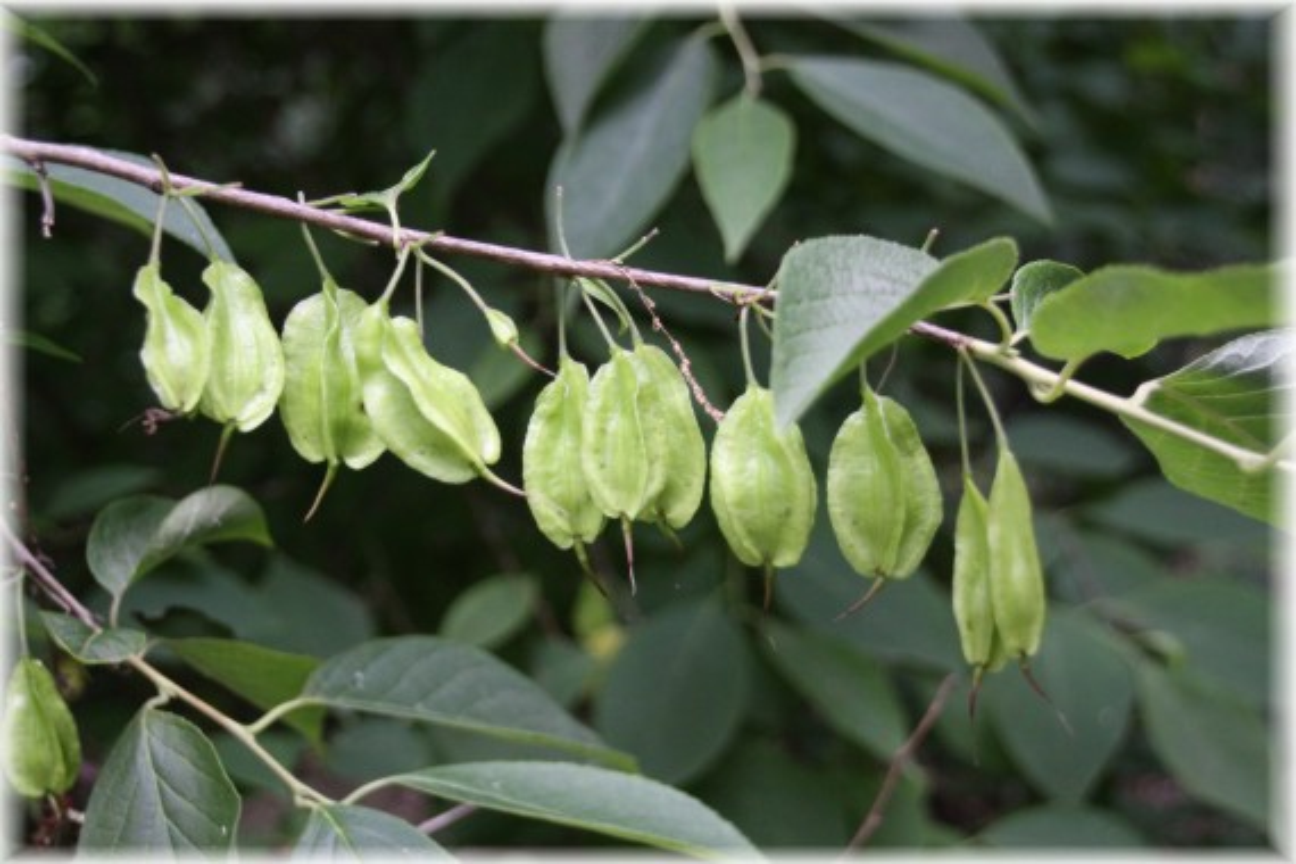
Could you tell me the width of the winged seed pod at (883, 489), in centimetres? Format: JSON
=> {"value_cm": 1.8}
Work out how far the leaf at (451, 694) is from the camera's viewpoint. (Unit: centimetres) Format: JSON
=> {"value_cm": 45.9}
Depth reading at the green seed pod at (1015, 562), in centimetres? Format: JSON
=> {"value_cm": 36.5}
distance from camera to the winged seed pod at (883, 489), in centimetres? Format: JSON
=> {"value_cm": 37.2}
